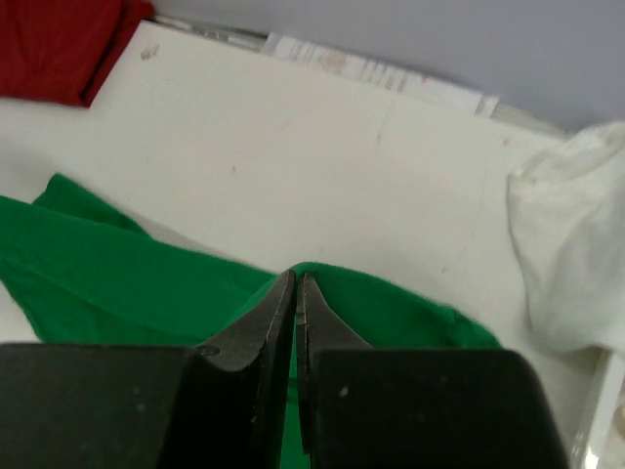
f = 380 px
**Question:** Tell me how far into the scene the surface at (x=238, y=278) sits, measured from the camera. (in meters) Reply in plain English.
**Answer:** It's roughly 0.381 metres from the lens.

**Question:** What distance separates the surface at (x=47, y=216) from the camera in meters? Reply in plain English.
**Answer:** 0.422 metres or so.

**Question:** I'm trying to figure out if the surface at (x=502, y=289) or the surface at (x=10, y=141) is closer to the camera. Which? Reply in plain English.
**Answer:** The closer one is the surface at (x=502, y=289).

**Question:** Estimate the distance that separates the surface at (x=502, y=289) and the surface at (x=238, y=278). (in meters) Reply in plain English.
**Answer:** Somewhere around 0.250 metres.

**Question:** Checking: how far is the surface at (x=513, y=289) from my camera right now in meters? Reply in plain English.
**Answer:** Roughly 0.348 metres from the viewpoint.

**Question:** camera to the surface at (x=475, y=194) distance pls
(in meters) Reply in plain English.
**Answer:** Roughly 0.387 metres.

